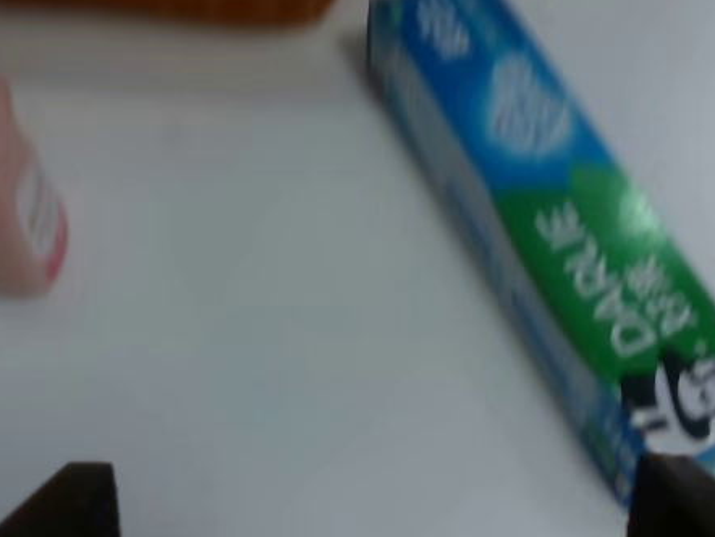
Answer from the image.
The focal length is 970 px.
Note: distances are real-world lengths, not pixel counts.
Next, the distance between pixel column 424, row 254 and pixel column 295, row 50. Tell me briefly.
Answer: Around 132 millimetres, point to point.
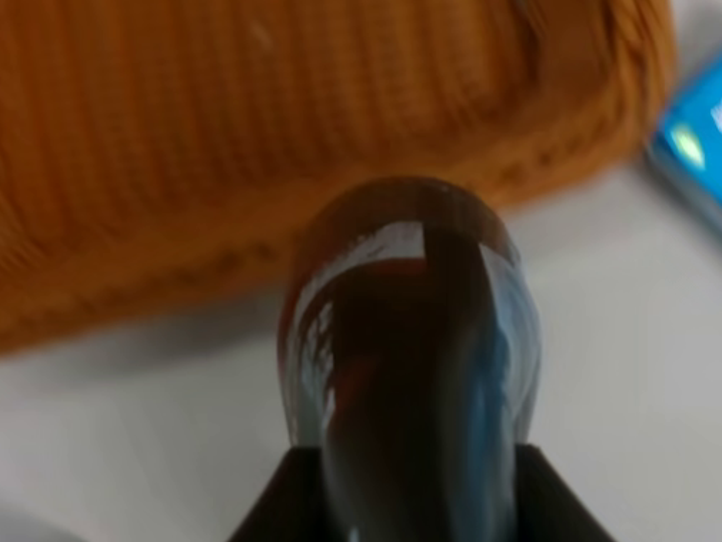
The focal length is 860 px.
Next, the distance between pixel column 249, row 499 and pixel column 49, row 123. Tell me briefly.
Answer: Around 174 millimetres, point to point.
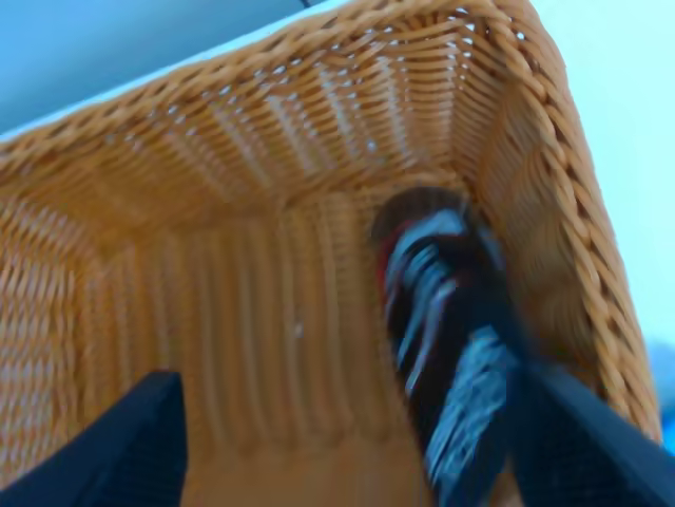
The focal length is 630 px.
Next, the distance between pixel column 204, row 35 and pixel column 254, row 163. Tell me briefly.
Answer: Around 117 millimetres, point to point.
